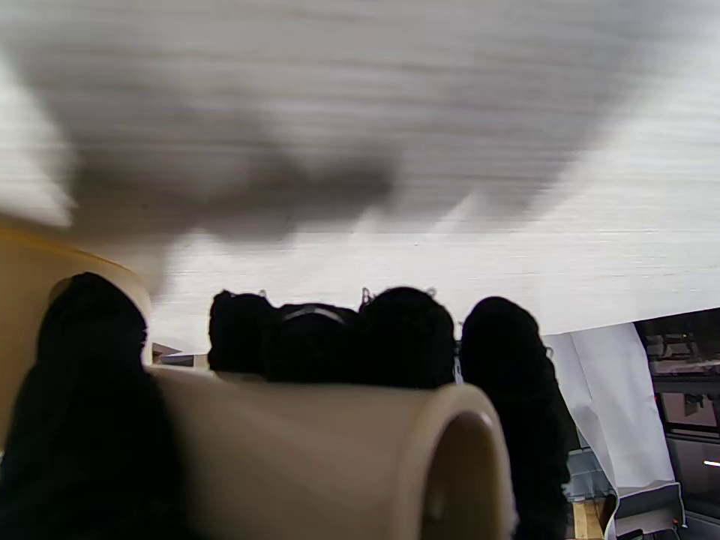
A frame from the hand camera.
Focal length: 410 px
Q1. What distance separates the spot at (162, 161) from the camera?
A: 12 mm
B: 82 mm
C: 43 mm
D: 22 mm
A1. B: 82 mm

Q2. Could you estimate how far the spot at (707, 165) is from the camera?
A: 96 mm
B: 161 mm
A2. A: 96 mm

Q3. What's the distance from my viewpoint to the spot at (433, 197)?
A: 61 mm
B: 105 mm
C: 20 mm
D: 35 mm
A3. B: 105 mm

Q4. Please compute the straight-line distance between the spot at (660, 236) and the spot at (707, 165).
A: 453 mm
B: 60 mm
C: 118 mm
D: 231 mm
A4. B: 60 mm

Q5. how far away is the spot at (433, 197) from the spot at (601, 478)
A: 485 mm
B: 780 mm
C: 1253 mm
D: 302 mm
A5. B: 780 mm

